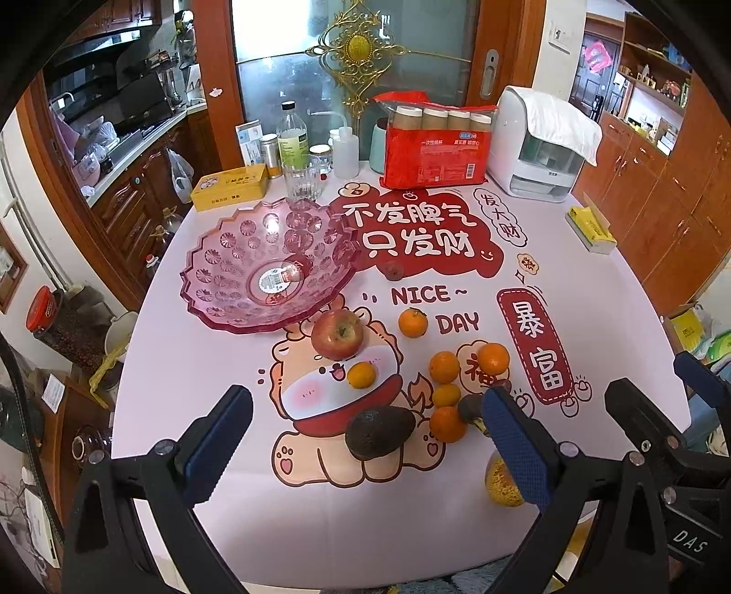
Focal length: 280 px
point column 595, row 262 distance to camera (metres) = 0.509
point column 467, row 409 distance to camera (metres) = 0.263
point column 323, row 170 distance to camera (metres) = 0.641
